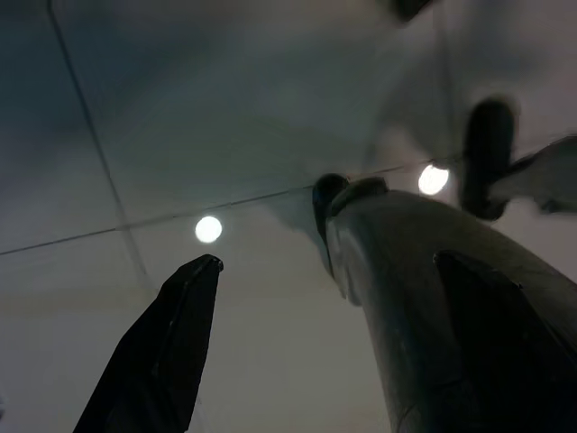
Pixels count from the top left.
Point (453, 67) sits 22 in from the camera.
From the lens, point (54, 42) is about 21 in away.
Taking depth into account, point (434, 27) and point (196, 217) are 18 in apart.
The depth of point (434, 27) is 21 in.
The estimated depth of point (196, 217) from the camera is 24 in.
